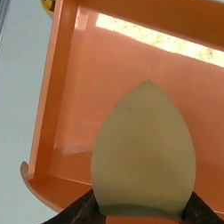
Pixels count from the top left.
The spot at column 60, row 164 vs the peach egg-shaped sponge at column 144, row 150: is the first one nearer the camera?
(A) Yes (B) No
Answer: (B)
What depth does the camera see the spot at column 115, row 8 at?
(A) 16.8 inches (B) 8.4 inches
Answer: (B)
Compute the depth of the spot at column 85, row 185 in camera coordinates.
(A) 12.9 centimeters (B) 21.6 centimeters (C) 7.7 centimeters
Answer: (B)
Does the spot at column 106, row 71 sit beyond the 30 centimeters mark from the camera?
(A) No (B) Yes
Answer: (A)
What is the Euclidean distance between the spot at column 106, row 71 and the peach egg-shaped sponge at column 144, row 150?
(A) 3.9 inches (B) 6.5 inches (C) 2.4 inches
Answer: (A)
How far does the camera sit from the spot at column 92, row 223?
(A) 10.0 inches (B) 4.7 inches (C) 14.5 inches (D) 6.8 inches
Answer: (B)
